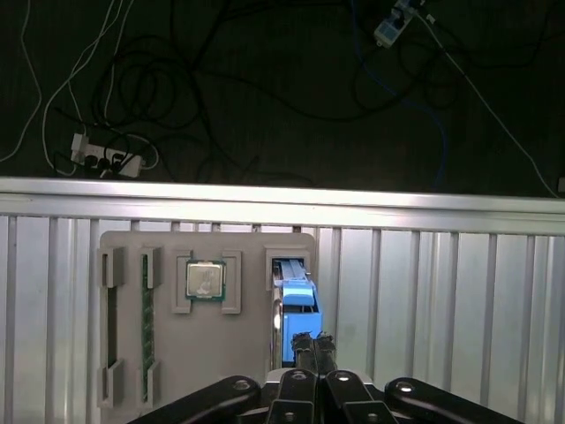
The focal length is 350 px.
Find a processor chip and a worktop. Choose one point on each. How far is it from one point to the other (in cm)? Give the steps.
Processor chip: at (203, 281), depth ≈ 32.1 cm
Worktop: at (441, 291), depth ≈ 34.6 cm
Difference in the image plane ≈ 23.2 cm
Depth difference = 34.6 - 32.1 = 2.5 cm
Distance = sqrt(difference in the image plane^2 + depth difference^2) = sqrt(23.2^2 + 2.5^2) = 23.3 cm
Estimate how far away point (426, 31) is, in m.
1.146
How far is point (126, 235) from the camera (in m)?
0.330
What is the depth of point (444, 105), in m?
1.161
